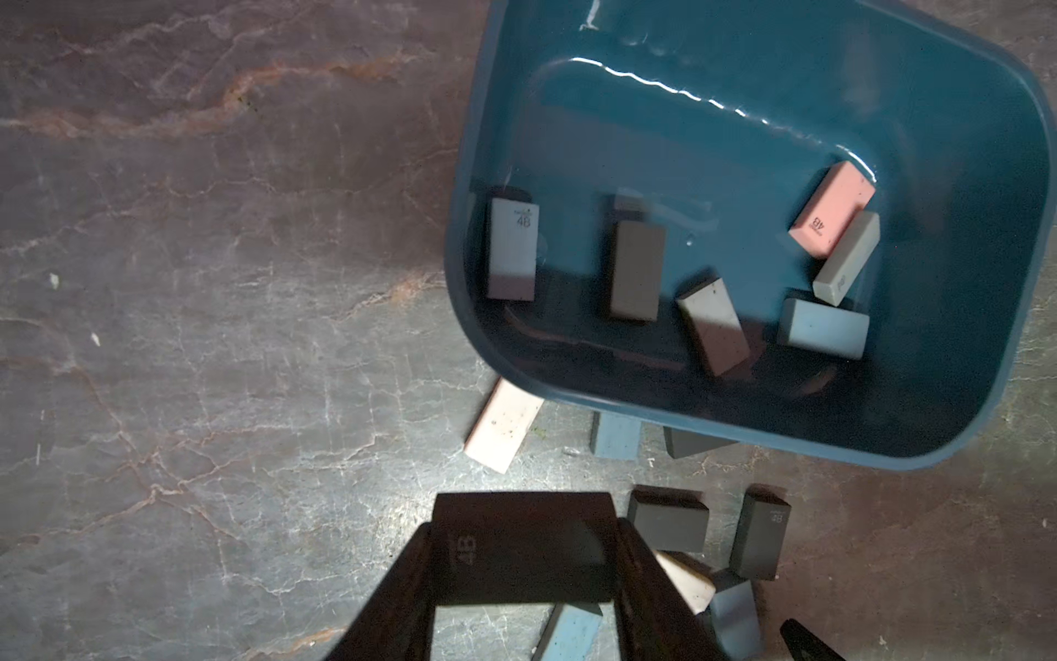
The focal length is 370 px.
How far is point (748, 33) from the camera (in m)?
0.159
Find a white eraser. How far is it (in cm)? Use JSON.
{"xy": [515, 216], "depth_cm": 17.7}
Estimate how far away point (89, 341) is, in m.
0.173
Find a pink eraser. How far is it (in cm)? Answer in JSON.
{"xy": [842, 196], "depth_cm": 20.1}
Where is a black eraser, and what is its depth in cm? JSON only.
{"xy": [765, 510], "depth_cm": 21.6}
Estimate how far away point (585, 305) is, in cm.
19.7
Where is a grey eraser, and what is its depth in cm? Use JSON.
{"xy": [640, 239], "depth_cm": 17.8}
